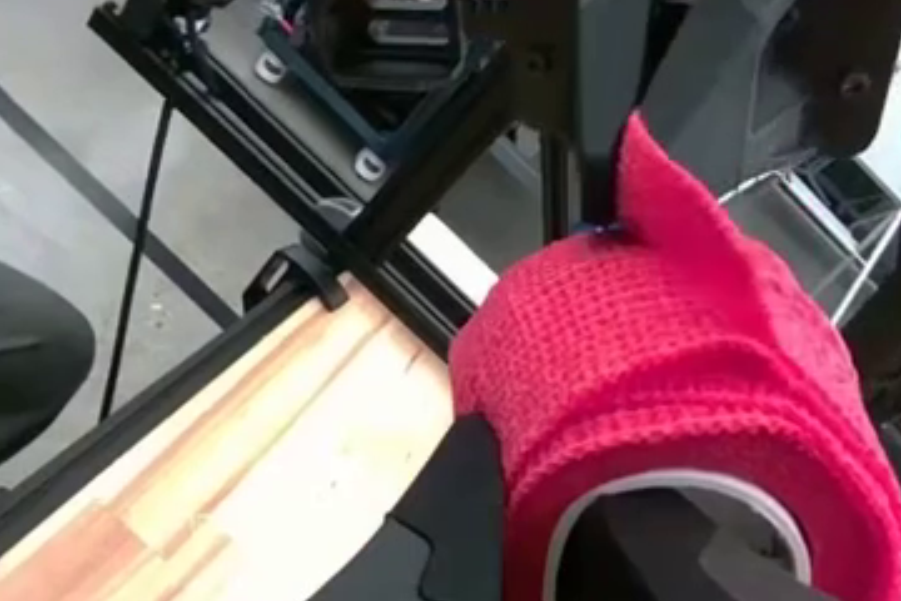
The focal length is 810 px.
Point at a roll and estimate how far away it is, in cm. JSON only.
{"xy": [651, 364], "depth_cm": 8.4}
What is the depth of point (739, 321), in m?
0.09
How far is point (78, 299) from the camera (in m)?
1.58
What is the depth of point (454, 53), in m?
0.20
